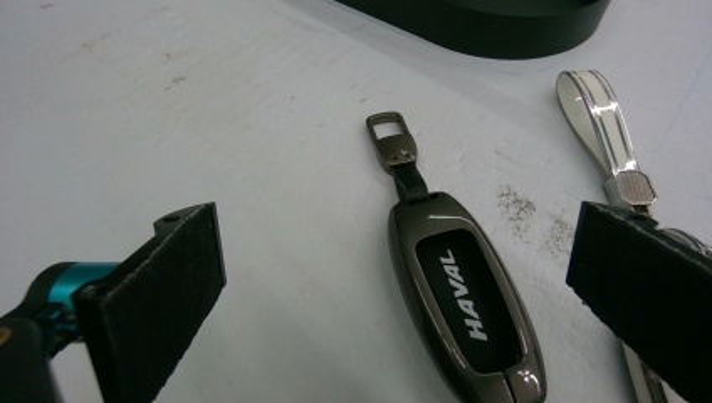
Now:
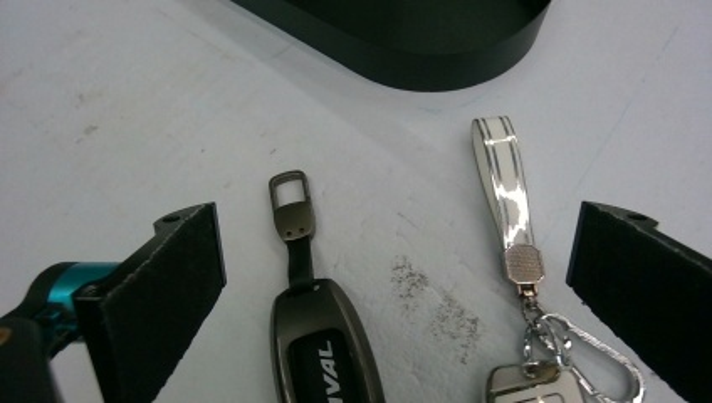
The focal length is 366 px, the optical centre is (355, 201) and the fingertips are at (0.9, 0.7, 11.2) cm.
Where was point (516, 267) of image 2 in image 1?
[627, 190]
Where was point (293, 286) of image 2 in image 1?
[407, 200]
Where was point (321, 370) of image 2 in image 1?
[446, 274]
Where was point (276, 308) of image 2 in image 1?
[395, 216]
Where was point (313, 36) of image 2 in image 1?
[394, 11]
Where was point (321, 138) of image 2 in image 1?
[409, 90]
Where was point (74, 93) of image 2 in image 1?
[161, 52]
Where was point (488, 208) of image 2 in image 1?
[583, 148]
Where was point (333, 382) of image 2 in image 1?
[460, 285]
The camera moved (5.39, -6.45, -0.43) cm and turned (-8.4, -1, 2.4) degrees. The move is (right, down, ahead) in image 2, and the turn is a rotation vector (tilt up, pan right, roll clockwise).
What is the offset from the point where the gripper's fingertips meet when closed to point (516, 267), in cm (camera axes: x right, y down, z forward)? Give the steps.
Same point in image 1: (627, 190)
Lens distortion: small
Corrected for the turn = (627, 190) rotated by (8.4, 1, -2.4) degrees = (640, 123)
Disparity in y = 123 - 267 = -144 px
Pixels from centre = 123 - 201 = -78 px
Depth = (focal length * move down - pixels from centre * move ahead) / disparity = (366 * (-6.45) - (-78) * (-0.43)) / (-144) = (-2360.7 - 33.54) / (-144) = -2394.24 / (-144) = 16.6 cm
Right of the camera = (x - centre x) * depth / focal length = (516 - 355) * 16.6 / 366 = 7.3 cm
Down from the camera = (y - centre y) * depth / focal length = (267 - 201) * 16.6 / 366 = 3.0 cm
From the fingertips = (right, down, depth) - fingertips = (7.3, 3.0, 16.6) - (0.9, 0.7, 11.2) = (6.4, 2.3, 5.4) cm
Between the fingers? no
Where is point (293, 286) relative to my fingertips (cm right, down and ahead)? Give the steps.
Same point in image 1: (407, 200)
Lens distortion: small
Corrected for the turn = (407, 200) rotated by (8.4, 1, -2.4) degrees = (413, 144)
Disparity in y = 144 - 286 = -142 px
Pixels from centre = 144 - 201 = -57 px
Depth = (focal length * move down - pixels from centre * move ahead) / disparity = (366 * (-6.45) - (-57) * (-0.43)) / (-142) = (-2360.7 - 24.51) / (-142) = -2385.21 / (-142) = 16.8 cm
Right of the camera = (x - centre x) * depth / focal length = (293 - 355) * 16.8 / 366 = -2.8 cm
Down from the camera = (y - centre y) * depth / focal length = (286 - 201) * 16.8 / 366 = 3.9 cm
From the fingertips = (right, down, depth) - fingertips = (-2.8, 3.9, 16.8) - (0.9, 0.7, 11.2) = (-3.7, 3.2, 5.6) cm
Between the fingers? no
